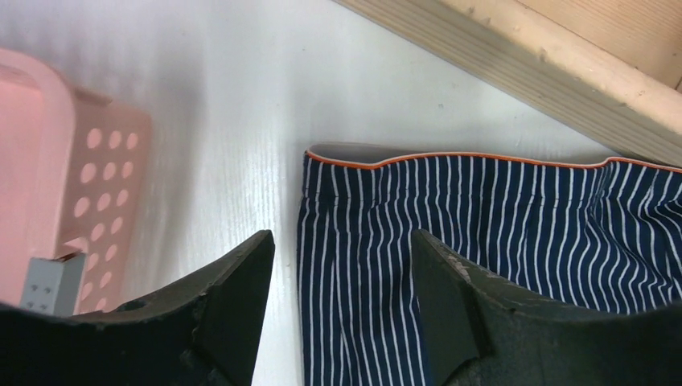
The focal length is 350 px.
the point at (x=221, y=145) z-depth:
8 in
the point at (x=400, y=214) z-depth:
8 in
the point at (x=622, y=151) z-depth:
8 in
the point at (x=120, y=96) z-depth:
8 in
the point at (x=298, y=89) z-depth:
8 in
